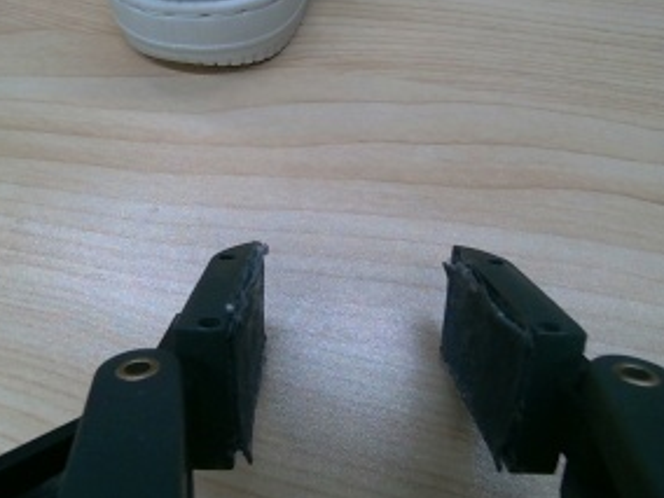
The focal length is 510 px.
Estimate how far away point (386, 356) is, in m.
0.109
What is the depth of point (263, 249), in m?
0.096
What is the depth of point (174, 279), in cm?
11.8
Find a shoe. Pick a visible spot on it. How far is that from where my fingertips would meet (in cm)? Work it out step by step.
Where the fingertips would meet: pixel (354, 298), depth ≈ 11.2 cm
Shoe: pixel (209, 24), depth ≈ 13.8 cm
Forward = object depth − fingertip depth = 13.8 − 11.2 = 2.6 cm
Right of the fingertips ≈ -3.8 cm
Down from the fingertips ≈ -7.3 cm
Straight-line distance = √(forward² + right² + down²) = √(2.6² + (-3.8)² + (-7.3)²) = 8.6 cm
